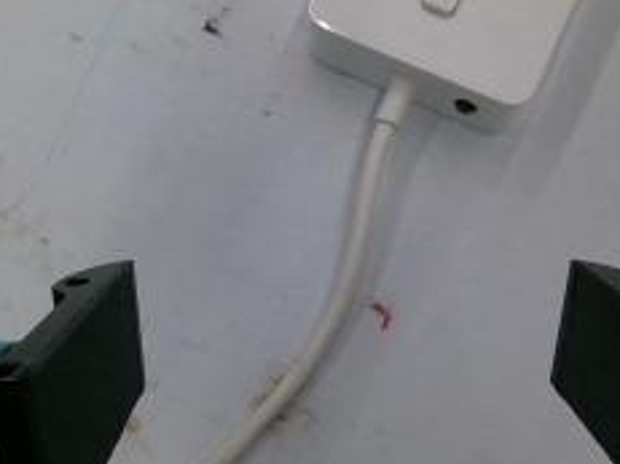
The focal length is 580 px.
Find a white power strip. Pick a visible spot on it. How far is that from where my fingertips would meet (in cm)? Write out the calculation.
Where the fingertips would meet: at (347, 328), depth ≈ 11.4 cm
White power strip: at (454, 28), depth ≈ 20.3 cm
Ahead = object depth − fingertip depth = 20.3 − 11.4 = 8.9 cm
Right of the fingertips ≈ 4.5 cm
Down from the fingertips ≈ -9.9 cm
Distance = √(ahead² + right² + down²) = √(8.9² + 4.5² + (-9.9)²) = 14.1 cm
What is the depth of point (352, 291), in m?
0.22
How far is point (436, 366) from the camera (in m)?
0.23
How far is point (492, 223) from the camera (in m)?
0.23
